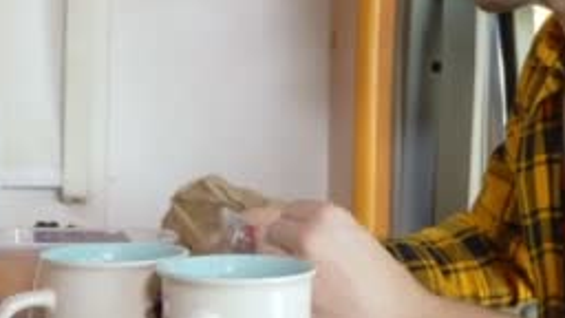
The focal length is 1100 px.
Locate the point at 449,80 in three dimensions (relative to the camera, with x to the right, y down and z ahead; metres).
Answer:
(0.23, -0.11, 1.51)

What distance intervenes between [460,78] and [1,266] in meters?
0.79

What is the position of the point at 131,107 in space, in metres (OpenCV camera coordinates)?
(-0.22, -0.08, 1.60)

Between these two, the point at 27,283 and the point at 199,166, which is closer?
the point at 27,283

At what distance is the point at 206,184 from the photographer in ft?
3.55

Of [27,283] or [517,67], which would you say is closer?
[27,283]

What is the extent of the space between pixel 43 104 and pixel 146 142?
16 centimetres

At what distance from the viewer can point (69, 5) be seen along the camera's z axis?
5.09 feet

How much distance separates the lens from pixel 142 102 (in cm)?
160

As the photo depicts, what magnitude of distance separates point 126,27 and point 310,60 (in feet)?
0.89

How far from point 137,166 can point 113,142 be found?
0.05 m

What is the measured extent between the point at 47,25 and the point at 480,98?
2.05 feet

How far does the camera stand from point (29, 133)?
158 centimetres

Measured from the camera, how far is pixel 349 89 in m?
1.46

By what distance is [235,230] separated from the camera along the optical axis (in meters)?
0.89

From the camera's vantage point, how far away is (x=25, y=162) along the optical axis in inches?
62.3

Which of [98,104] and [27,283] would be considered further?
[98,104]

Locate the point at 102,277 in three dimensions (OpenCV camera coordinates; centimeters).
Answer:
(-10, 6, 60)

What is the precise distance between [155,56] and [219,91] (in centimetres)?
11

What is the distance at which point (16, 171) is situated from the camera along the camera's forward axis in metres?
1.58

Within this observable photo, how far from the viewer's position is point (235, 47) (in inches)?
63.3
